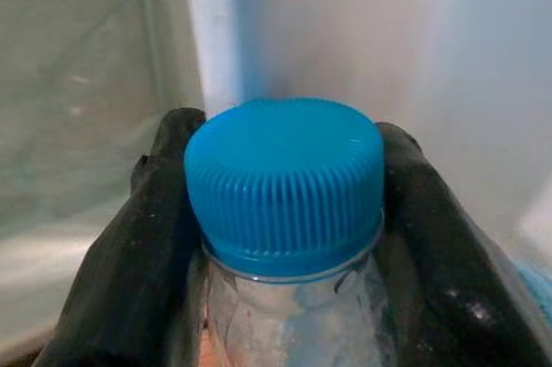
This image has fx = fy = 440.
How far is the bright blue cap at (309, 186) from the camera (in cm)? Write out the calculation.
Actual size ≈ 2.9 cm
Endpoints: (188, 193), (382, 182)
Size in pixels = √((382 - 188)² + (193 - 182)²) = 194 px
Distance = focal length × actual size / size in pixels = 440 × 2.9 / 194 = 6.6 cm
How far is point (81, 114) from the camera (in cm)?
31.0
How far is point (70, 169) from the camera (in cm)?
34.2
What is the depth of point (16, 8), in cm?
23.8
